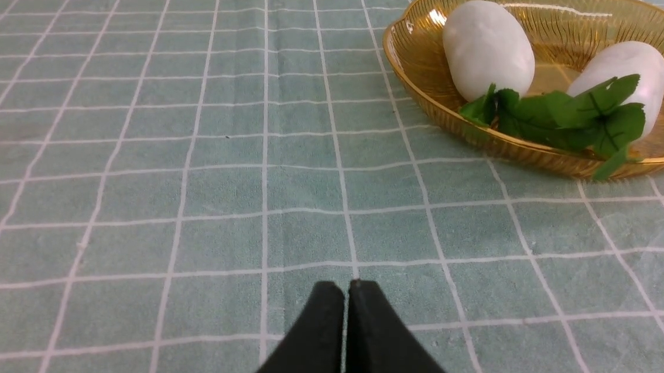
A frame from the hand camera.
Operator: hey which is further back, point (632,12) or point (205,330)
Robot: point (632,12)
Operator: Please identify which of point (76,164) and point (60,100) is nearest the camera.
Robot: point (76,164)
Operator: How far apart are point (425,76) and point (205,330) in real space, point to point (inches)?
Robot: 10.2
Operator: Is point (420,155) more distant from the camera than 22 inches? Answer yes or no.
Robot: No
